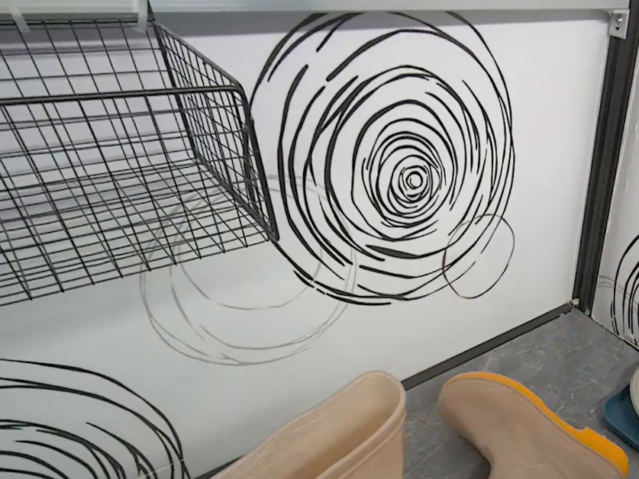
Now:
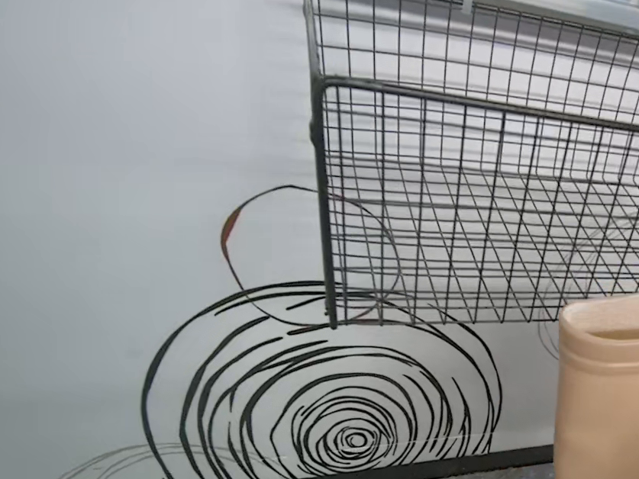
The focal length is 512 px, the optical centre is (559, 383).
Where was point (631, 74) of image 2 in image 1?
[61, 59]
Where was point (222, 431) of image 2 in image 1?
out of view
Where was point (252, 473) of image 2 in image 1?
out of view
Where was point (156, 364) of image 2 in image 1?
out of view
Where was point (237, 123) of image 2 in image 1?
out of view
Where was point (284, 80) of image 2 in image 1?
out of view
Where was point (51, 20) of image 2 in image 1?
out of view
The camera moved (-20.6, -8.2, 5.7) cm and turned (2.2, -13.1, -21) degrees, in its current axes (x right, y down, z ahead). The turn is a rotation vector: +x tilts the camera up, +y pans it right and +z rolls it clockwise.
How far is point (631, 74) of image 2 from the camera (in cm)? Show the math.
Match in image 1: (61, 59)
Lens distortion: small, but non-square pixels can throw off triangulation
Depth ~ 35.2 cm
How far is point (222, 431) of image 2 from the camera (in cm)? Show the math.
Match in image 1: out of view, so can't triangulate
Depth ~ 46.2 cm
